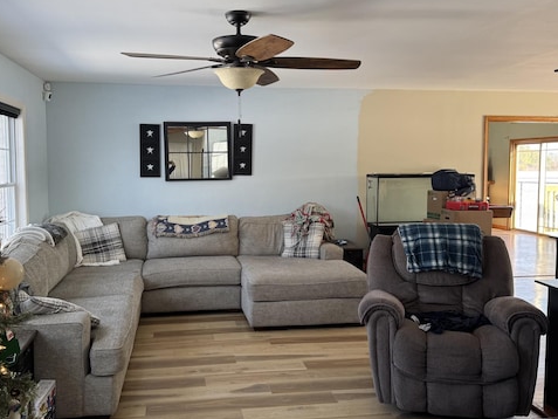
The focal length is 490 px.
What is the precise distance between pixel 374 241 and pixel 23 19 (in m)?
2.61

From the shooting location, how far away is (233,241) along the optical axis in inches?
209

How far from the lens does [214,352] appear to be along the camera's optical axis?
12.2ft

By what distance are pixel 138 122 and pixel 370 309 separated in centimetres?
368

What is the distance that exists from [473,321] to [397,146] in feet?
11.3

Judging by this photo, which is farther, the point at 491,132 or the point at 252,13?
the point at 491,132

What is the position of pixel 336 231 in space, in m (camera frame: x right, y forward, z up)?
(0.69, 6.02, -0.26)

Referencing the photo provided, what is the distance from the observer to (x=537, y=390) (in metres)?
3.22

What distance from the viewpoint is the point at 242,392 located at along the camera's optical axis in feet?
10.1

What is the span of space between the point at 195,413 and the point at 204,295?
6.17 feet

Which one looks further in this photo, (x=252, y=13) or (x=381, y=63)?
(x=381, y=63)

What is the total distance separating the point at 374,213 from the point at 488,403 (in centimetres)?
353

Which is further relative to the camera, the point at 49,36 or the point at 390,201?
the point at 390,201

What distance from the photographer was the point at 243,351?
3.77 m

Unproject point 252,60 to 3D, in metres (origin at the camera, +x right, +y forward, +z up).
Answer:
(-0.15, 2.68, 0.82)

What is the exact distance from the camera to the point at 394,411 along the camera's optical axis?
9.55 ft

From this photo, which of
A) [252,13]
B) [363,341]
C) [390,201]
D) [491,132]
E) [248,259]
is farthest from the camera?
[491,132]

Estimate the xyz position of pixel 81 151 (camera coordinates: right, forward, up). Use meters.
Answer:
(-2.19, 5.32, 0.64)

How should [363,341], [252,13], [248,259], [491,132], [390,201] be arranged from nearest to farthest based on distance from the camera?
[252,13], [363,341], [248,259], [390,201], [491,132]

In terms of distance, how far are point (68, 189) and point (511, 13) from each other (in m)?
4.49

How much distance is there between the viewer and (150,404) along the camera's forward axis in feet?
9.58

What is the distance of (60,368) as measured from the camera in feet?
8.64

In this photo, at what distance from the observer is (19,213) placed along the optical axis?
433cm
